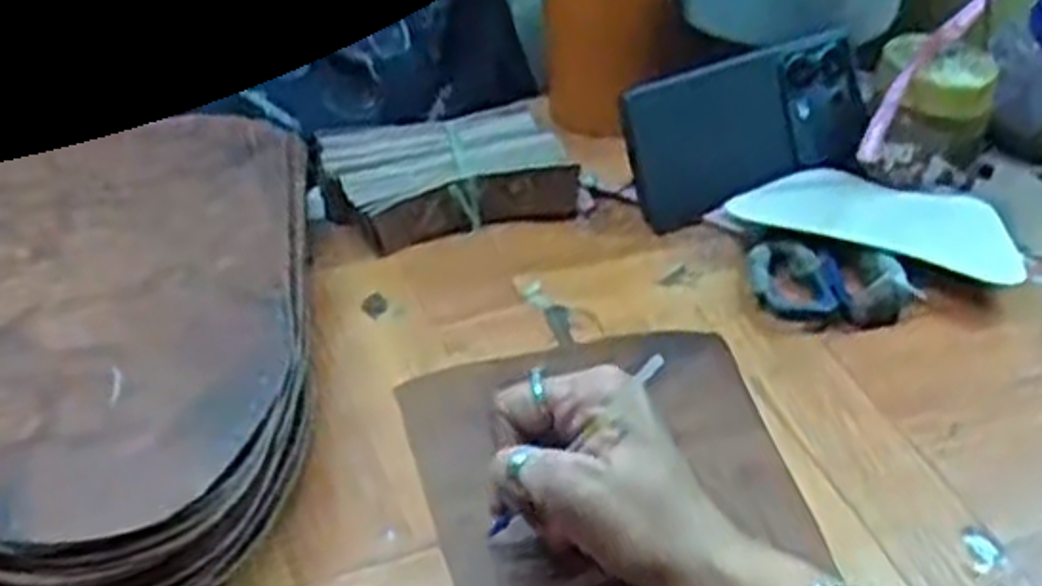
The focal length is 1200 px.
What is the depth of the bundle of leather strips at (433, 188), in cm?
69.4
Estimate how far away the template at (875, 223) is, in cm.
66.1
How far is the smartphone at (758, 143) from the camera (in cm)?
69.6
